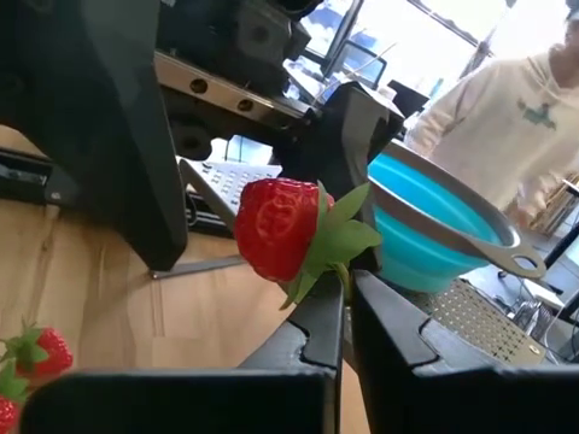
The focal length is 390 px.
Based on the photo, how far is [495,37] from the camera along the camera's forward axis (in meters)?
3.625

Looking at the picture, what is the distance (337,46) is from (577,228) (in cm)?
255.2

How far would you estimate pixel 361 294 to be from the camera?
86mm

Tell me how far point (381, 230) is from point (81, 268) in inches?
11.36

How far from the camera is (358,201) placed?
0.113 metres

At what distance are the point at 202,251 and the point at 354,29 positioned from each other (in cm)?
344.1

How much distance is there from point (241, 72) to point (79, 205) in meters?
0.356

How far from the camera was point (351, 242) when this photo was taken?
106mm

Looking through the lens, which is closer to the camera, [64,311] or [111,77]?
[111,77]

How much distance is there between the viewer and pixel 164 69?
0.135 meters

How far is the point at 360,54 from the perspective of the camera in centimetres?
342.3

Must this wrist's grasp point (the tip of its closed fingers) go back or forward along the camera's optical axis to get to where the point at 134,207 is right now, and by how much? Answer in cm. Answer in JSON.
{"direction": "back", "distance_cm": 1.7}

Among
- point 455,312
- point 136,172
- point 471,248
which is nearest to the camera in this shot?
point 136,172

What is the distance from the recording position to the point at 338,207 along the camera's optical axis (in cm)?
11.1

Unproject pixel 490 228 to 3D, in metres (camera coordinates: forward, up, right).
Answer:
(0.365, -0.011, 0.194)

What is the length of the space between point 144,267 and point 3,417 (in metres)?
0.197

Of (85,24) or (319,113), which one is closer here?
(85,24)

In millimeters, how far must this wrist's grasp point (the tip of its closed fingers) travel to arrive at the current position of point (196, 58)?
97

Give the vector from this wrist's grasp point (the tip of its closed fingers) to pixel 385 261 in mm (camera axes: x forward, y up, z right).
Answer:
(190, -16, 57)

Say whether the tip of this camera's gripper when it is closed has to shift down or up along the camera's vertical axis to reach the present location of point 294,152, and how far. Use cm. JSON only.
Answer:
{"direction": "up", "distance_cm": 4.7}

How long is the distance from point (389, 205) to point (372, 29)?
3.632m

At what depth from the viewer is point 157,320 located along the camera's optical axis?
0.370 metres

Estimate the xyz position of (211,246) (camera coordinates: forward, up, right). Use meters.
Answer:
(0.504, -0.038, -0.098)

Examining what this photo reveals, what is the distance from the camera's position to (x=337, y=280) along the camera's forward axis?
0.095 m

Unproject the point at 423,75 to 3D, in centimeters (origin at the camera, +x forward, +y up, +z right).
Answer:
(370.5, 137.8, 131.1)

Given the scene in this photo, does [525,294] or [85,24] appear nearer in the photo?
[85,24]

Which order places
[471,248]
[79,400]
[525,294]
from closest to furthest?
[79,400] → [471,248] → [525,294]
